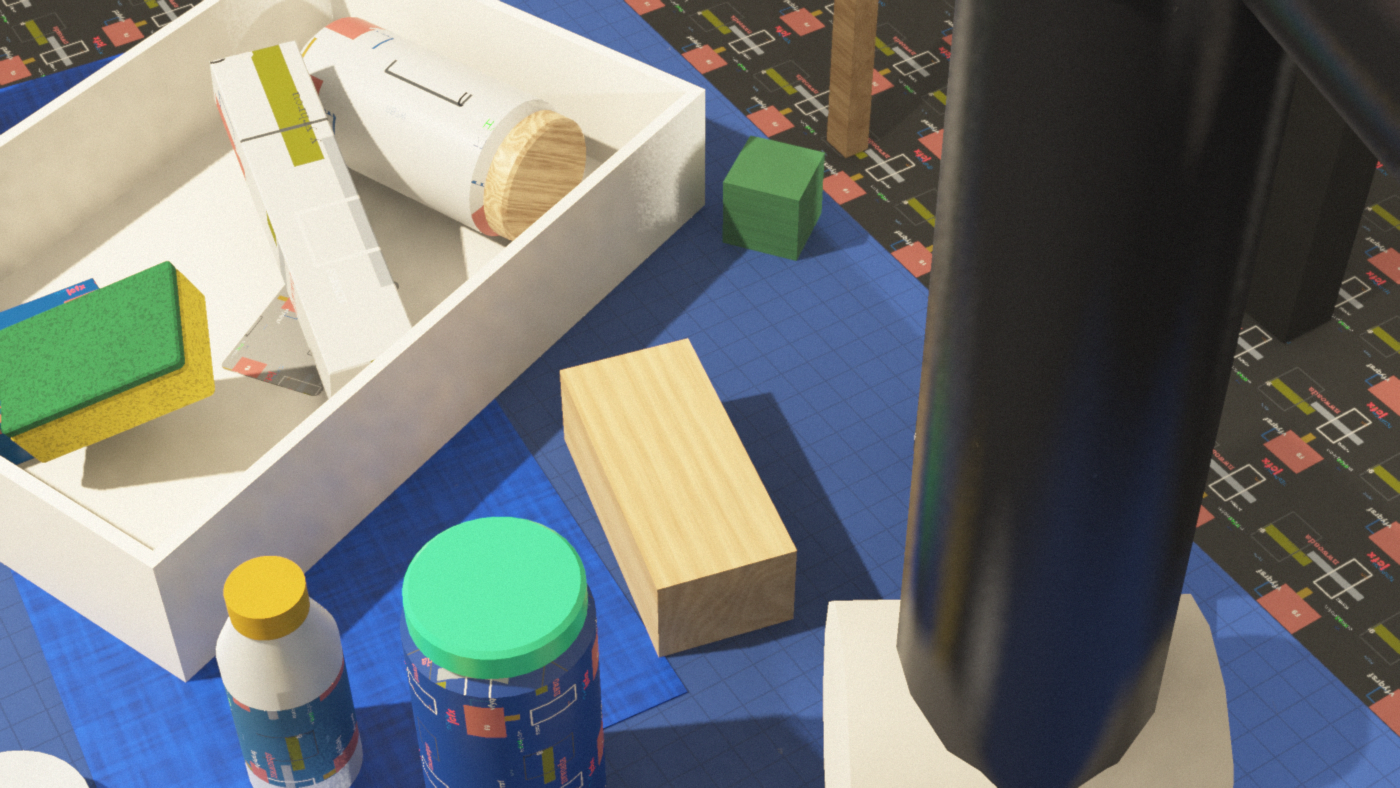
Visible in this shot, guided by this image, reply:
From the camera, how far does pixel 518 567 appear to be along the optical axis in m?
0.732

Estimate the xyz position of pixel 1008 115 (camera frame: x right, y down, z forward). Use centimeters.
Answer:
(6.8, -6.2, 46.0)

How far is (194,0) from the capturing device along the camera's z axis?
2.831 meters

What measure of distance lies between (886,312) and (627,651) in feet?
0.807

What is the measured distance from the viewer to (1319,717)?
33.97 inches

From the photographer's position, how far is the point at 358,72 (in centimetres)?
105.3

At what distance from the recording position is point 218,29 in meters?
1.102

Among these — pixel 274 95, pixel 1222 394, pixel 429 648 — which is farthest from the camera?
pixel 274 95

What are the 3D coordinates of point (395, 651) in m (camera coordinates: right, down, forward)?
(-0.130, 0.110, 0.886)

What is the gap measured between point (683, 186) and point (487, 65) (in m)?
0.140

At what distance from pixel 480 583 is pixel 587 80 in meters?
0.420

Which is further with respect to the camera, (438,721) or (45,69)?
(45,69)

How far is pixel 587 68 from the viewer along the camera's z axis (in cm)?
107.3

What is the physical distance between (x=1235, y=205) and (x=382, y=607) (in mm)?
524

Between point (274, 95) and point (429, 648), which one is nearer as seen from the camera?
point (429, 648)

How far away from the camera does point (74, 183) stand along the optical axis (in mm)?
1061

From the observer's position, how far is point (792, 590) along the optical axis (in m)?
0.884
